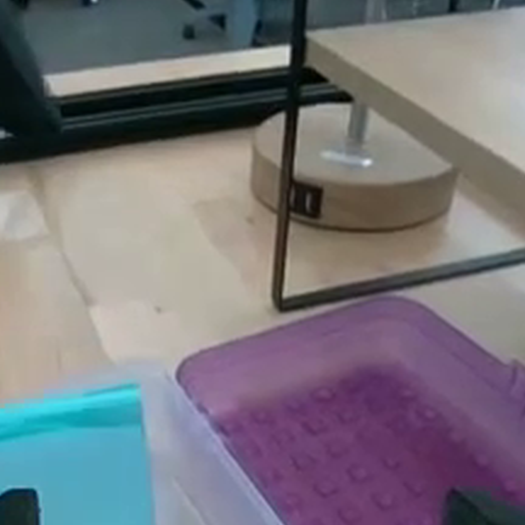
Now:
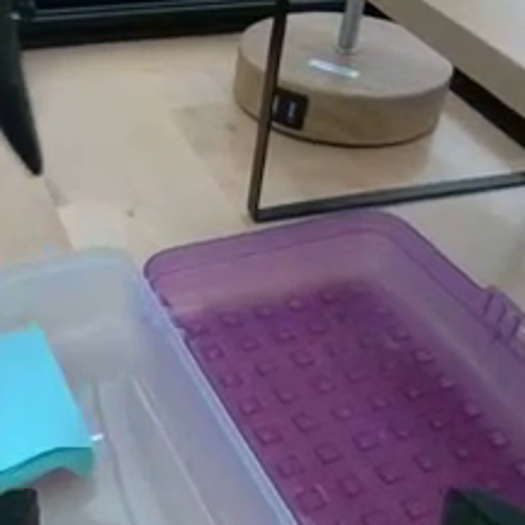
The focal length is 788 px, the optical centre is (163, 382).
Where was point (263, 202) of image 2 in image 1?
[286, 292]
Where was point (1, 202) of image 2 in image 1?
[33, 308]
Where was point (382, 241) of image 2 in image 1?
[402, 326]
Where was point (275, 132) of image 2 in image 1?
[294, 222]
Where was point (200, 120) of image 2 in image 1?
[219, 214]
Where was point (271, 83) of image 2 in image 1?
[286, 177]
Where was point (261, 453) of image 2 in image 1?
out of view
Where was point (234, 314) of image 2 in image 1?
[266, 405]
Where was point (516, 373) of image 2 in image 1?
out of view
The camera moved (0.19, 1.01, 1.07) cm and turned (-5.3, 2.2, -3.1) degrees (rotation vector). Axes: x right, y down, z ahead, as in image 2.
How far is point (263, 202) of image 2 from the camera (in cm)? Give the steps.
Match in image 1: (286, 292)
Lens distortion: small
With the camera's turn undone = (286, 292) rotated by (5.3, -2.2, 3.1) degrees = (263, 224)
Shift in y = 224 - 202 = 22 px
Pixels from centre = 224 - 382 = -158 px
Depth = (focal length * move down - pixels from centre * move ahead) / shift = (788 * 1.01 - (-158) * 1.07) / 22 = (795.88 - (-169.06)) / 22 = 964.94 / 22 = 43.9 cm
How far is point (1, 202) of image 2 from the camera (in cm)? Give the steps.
Match in image 1: (33, 308)
Lens distortion: small
With the camera's turn undone = (33, 308) rotated by (5.3, -2.2, 3.1) degrees = (6, 225)
Shift in y = 225 - 202 = 23 px
Pixels from centre = 225 - 382 = -157 px
Depth = (focal length * move down - pixels from centre * move ahead) / shift = (788 * 1.01 - (-157) * 1.07) / 23 = (795.88 - (-167.99)) / 23 = 963.87 / 23 = 41.9 cm
